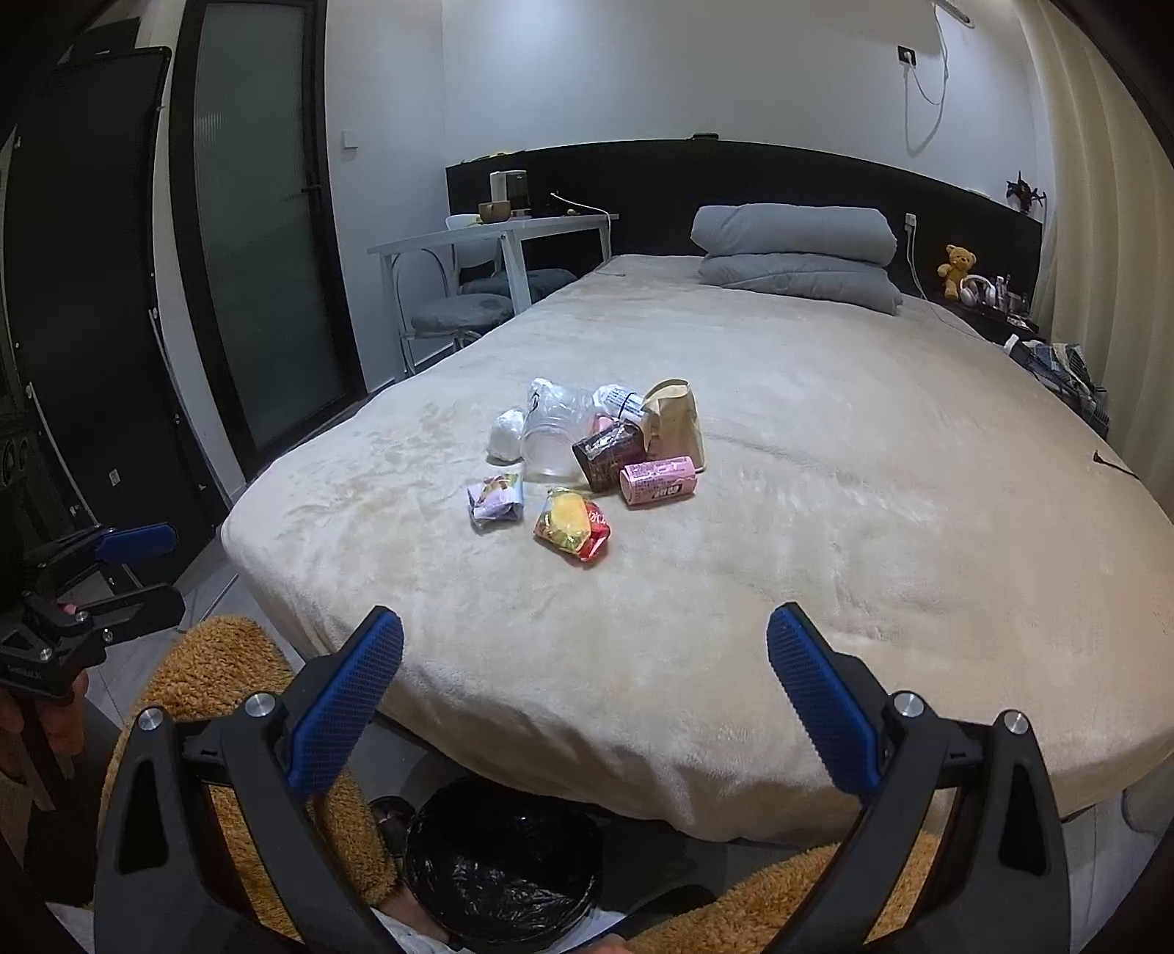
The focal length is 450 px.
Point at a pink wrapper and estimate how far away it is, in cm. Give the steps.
Location: (650, 481)
Edges: (620, 487), (696, 474)
Span in the image = √((696 - 620)² + (487 - 474)²) = 77 px
Actual span ≈ 6.9 cm
Depth = focal length · actual span / span in the image = 450 · 6.9 / 77 = 40.3 cm
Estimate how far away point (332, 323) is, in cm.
156.2
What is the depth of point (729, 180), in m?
1.544
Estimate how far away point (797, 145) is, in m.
1.367
